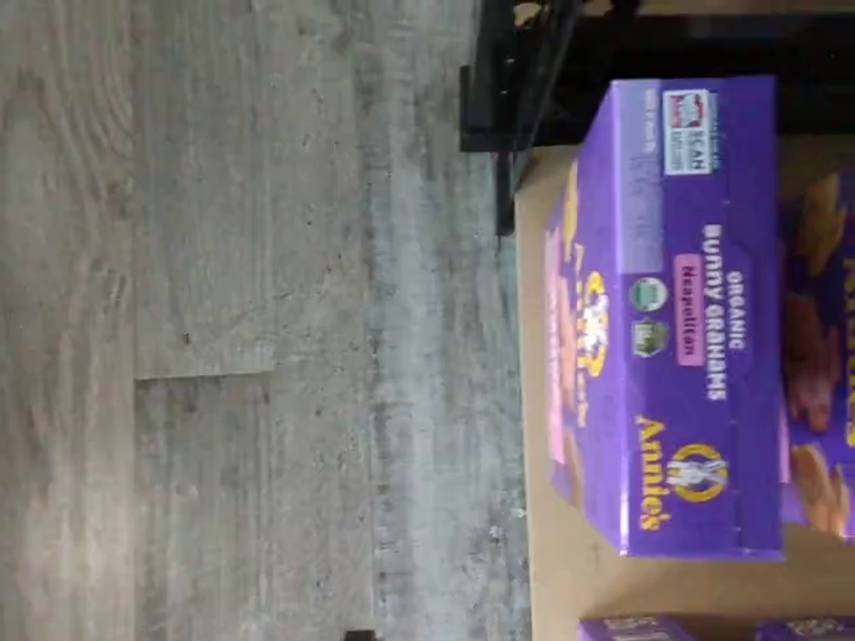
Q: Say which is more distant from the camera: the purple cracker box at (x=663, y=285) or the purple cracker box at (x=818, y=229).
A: The purple cracker box at (x=818, y=229)
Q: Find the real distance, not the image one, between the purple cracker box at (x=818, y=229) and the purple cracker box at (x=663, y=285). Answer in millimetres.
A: 123 millimeters
